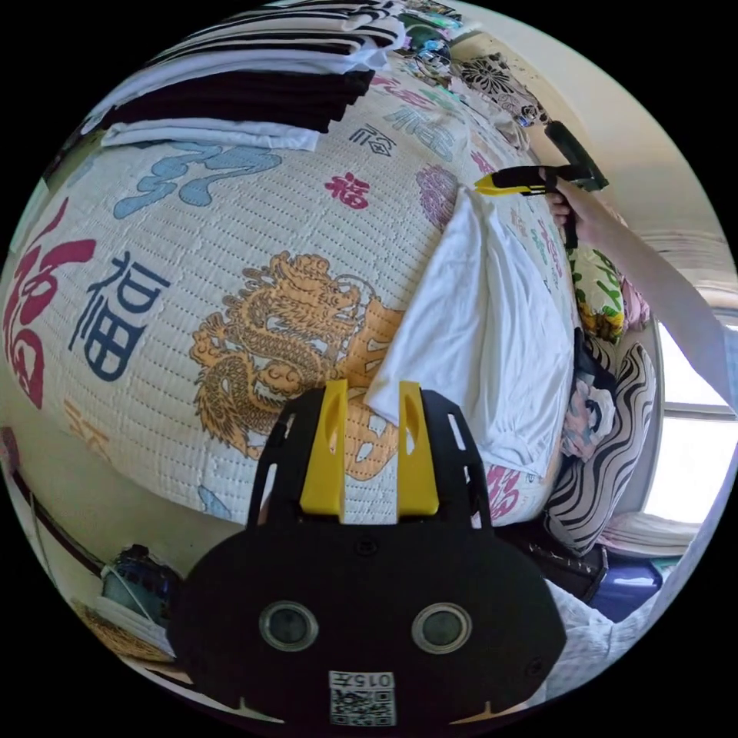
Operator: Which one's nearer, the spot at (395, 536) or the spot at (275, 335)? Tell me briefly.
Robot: Looks like the spot at (395, 536).
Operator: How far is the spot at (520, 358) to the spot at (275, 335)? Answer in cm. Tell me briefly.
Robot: 32.3 cm
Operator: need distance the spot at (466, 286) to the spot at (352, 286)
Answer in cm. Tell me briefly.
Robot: 13.1 cm or so.
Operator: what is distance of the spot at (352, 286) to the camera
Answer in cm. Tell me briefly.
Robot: Depth: 15.8 cm.
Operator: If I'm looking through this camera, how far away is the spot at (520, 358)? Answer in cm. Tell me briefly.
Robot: 28.2 cm from the camera.
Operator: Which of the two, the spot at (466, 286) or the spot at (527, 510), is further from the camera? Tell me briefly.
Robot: The spot at (527, 510) is the farther one.
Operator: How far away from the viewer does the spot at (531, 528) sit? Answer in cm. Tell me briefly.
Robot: Approximately 51.0 cm.
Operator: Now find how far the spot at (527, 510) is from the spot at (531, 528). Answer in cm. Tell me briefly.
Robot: The distance is about 29.1 cm.
